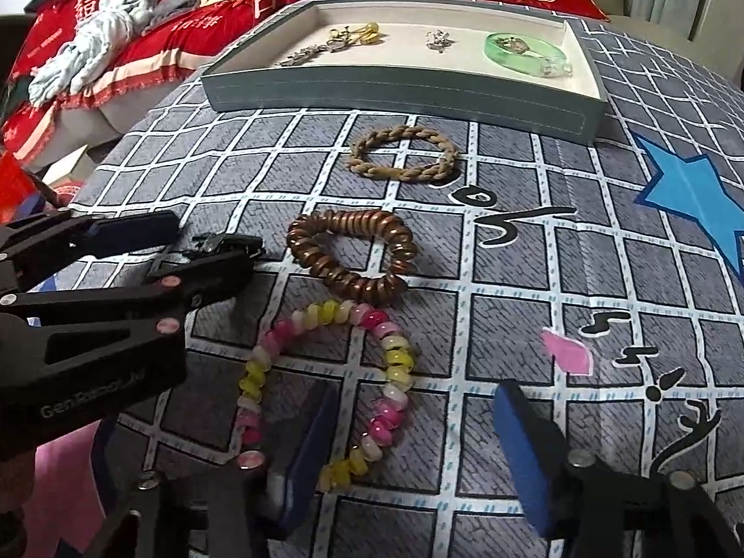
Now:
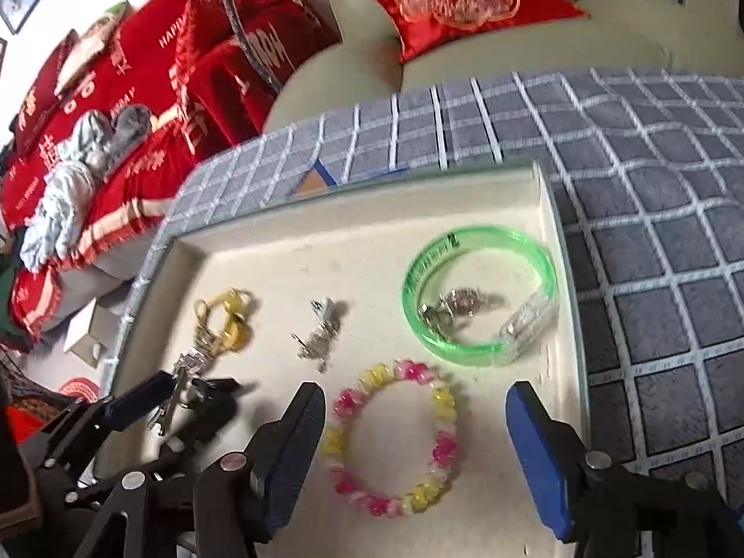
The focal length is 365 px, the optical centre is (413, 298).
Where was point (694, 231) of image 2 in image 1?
[644, 79]
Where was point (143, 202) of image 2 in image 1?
[182, 54]
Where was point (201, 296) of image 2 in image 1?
[328, 34]
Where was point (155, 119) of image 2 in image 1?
out of view
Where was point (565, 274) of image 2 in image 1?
[577, 43]
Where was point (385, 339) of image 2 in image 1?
[478, 53]
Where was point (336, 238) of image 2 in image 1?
[442, 27]
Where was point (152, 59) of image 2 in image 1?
out of view
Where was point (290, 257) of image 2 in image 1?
[409, 27]
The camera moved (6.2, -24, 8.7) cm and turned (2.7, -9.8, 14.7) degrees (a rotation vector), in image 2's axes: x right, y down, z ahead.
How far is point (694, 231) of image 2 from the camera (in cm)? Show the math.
In image 1: (644, 79)
Lens distortion: too large to triangulate
Depth ≈ 16.0 cm
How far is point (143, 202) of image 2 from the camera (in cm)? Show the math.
In image 1: (182, 54)
Lens distortion: too large to triangulate
Depth ≈ 81.2 cm
